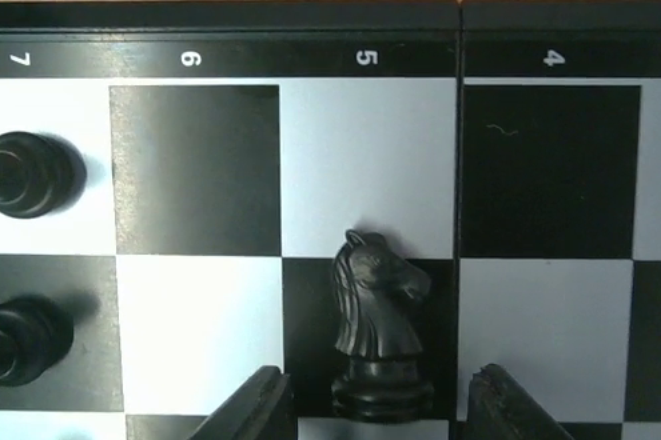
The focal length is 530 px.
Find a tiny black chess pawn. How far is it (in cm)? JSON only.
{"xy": [27, 174], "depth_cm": 8.9}
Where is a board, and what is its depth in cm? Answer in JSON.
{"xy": [581, 164], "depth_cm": 9.3}
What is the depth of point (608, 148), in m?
0.093
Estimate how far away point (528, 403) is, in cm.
7.2
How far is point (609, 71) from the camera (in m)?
0.092
